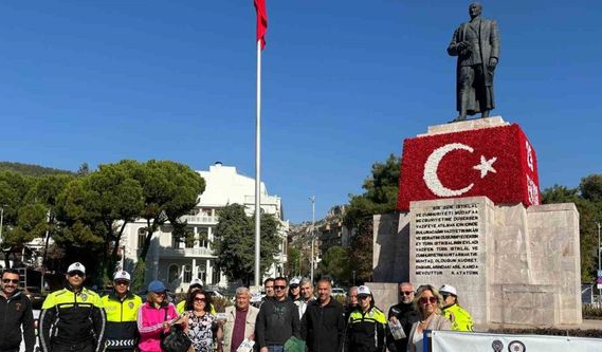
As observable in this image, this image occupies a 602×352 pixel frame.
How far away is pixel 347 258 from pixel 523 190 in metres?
29.1

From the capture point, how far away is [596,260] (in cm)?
4649

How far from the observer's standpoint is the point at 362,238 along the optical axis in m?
37.9

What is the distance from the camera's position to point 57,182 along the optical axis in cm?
4106

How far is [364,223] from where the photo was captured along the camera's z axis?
38.8m

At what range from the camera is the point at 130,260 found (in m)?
51.3

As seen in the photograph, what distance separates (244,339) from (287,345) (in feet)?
1.59

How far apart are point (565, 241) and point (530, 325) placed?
2.79 m

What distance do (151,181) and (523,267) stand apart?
28747mm

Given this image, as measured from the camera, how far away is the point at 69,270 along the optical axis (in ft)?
20.0

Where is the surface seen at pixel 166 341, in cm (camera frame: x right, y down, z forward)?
(-137, 169, 619)

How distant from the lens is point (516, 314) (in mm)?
12501

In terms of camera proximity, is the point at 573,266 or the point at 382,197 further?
the point at 382,197

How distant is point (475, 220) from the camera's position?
13.0 metres

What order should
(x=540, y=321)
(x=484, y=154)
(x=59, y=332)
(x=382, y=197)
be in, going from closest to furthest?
(x=59, y=332) < (x=540, y=321) < (x=484, y=154) < (x=382, y=197)

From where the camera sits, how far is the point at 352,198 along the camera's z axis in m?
40.8

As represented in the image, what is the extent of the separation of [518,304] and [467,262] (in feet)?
4.36

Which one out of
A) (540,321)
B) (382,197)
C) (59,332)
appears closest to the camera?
(59,332)

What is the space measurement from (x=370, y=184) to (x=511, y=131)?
2732 cm

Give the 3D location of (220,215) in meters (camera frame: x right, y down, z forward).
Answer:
(-5.81, 2.83, 44.04)

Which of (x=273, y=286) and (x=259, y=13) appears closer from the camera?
(x=273, y=286)

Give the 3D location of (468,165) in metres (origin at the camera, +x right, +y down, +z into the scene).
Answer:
(4.09, -0.26, 14.84)
